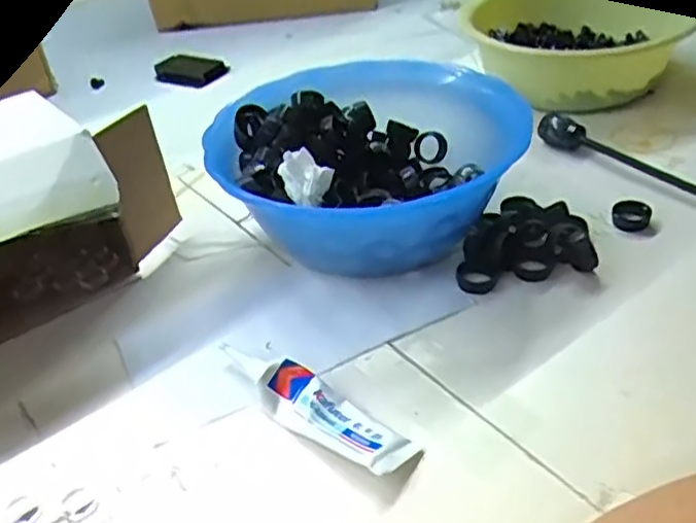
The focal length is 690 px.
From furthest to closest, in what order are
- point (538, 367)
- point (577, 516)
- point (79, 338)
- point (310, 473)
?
point (79, 338), point (538, 367), point (310, 473), point (577, 516)

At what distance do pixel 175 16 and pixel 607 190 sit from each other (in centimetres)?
73.2

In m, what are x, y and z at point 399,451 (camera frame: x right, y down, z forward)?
(0.030, 0.108, 0.393)

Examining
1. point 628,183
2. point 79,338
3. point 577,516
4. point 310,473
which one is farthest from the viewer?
point 628,183

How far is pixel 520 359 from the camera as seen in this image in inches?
17.48

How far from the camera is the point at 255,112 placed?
55.8 cm

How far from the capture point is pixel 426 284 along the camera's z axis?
511 mm

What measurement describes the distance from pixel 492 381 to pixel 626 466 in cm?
9.2

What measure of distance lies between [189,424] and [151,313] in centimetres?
12.4

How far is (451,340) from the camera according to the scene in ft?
1.504

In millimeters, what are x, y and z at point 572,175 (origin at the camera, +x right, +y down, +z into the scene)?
(199, -76, 613)

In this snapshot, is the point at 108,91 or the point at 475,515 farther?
the point at 108,91

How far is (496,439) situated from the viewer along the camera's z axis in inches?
15.58

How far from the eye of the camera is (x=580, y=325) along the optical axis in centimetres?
45.8

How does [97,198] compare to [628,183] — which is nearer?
[97,198]

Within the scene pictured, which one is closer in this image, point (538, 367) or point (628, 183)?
point (538, 367)

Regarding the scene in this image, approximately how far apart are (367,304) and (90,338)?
0.204 metres

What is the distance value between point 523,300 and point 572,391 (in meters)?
0.092

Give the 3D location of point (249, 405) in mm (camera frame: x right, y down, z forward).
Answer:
(-61, 89, 430)

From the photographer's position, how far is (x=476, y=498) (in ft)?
1.215

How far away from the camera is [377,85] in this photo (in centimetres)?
63.3

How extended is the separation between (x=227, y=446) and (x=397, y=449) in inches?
4.04

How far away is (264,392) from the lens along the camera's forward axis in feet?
1.415
